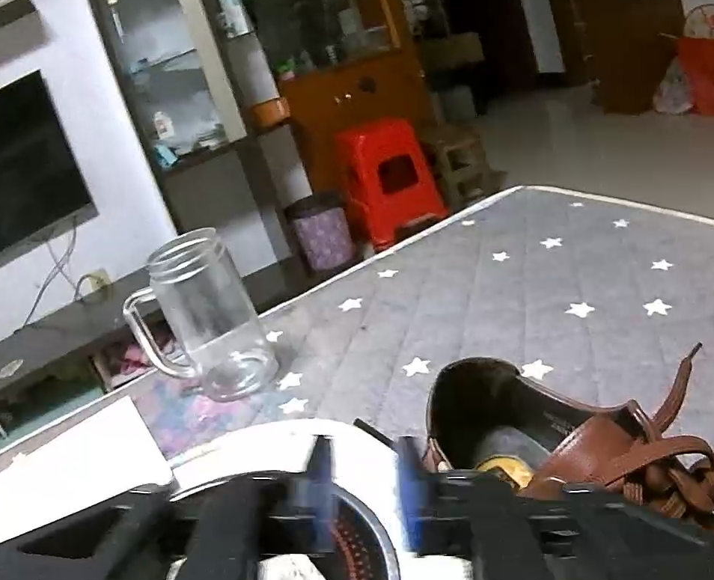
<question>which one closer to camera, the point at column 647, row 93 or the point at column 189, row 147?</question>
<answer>point at column 189, row 147</answer>
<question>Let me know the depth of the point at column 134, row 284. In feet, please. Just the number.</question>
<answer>7.0</answer>
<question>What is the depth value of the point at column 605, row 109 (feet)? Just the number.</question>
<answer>11.9</answer>
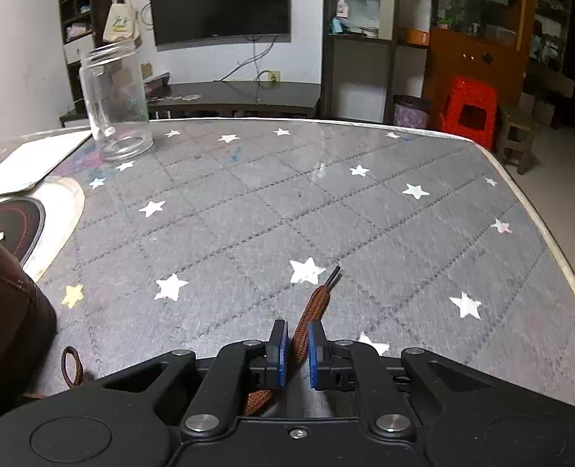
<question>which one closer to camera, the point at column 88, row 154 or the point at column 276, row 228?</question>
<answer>point at column 276, row 228</answer>
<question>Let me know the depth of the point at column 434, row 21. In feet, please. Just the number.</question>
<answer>5.4</answer>
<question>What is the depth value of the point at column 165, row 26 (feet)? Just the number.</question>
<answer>6.3</answer>
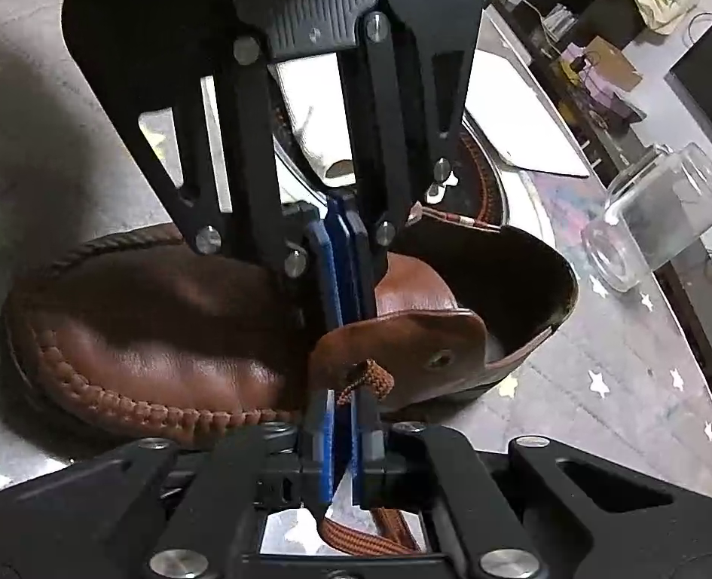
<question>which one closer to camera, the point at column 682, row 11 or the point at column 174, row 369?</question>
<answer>point at column 174, row 369</answer>
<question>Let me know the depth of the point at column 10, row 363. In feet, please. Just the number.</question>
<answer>0.6</answer>
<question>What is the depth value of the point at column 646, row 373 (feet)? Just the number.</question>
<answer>1.5</answer>
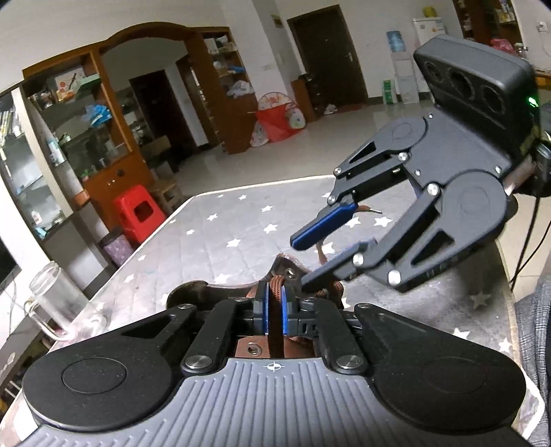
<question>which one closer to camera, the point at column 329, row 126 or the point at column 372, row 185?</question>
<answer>point at column 372, row 185</answer>
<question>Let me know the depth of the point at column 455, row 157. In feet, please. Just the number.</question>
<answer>0.4</answer>
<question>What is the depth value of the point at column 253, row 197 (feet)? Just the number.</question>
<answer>1.8</answer>
